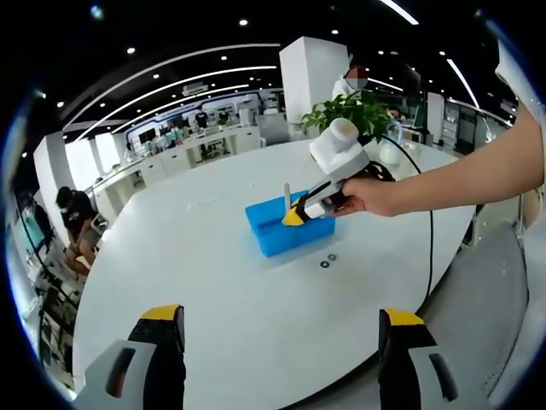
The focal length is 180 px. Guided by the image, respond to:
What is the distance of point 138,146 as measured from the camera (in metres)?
3.31

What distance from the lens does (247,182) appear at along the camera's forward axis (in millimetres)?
658

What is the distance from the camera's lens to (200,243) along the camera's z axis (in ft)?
1.31

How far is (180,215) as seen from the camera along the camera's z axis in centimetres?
52.0

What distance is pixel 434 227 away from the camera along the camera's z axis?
34.2 centimetres

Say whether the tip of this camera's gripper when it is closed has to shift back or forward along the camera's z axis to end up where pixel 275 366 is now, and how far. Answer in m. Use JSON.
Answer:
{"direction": "forward", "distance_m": 0.063}

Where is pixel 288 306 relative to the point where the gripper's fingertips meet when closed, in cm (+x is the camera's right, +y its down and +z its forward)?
(0.4, 7.1, 13.9)

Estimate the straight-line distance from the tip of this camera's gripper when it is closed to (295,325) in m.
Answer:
0.14

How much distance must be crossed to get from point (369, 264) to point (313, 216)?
5.51 inches

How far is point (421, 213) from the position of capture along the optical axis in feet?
1.29

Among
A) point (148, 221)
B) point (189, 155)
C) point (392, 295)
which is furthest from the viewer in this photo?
point (189, 155)

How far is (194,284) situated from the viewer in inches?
11.81

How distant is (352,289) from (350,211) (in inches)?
5.31

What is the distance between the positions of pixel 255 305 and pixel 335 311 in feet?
0.41

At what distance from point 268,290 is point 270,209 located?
0.636 ft

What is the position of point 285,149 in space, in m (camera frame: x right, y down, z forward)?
(0.011, -0.432, 1.017)

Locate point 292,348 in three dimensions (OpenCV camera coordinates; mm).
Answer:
(12, 170, 199)

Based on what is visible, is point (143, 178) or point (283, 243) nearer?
point (283, 243)

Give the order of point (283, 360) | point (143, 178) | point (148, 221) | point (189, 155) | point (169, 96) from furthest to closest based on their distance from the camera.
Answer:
point (169, 96) > point (189, 155) > point (143, 178) > point (148, 221) > point (283, 360)

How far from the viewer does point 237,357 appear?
190mm

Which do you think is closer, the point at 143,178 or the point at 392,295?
the point at 392,295

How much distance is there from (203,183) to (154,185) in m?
0.44

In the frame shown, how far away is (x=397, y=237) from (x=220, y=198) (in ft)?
1.75

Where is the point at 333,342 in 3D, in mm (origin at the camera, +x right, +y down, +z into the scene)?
(67, 164, 197)

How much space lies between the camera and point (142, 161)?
1.88m

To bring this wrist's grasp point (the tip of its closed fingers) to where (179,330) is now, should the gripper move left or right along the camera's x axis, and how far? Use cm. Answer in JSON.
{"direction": "left", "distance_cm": 6.0}

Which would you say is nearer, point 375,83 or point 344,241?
point 344,241
